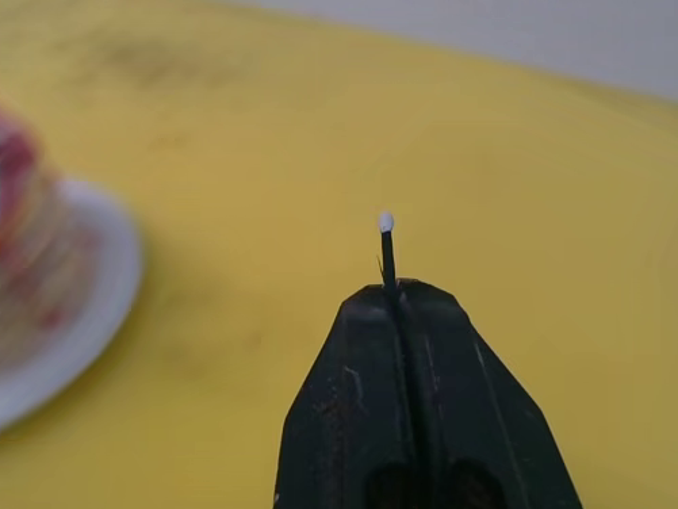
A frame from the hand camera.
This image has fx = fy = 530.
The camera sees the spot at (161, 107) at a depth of 29.2 cm.
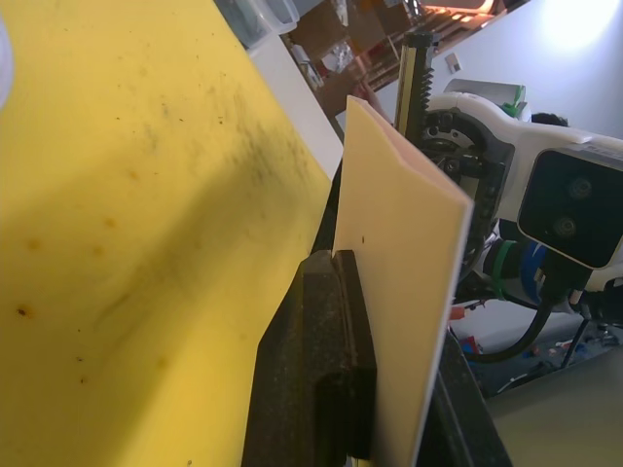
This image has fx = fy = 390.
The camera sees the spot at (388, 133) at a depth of 6.8 cm.
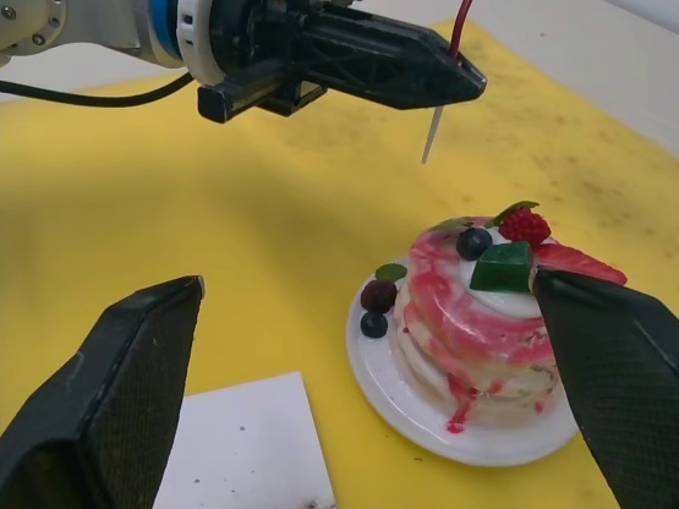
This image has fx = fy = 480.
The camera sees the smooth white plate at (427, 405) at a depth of 21.5 cm.
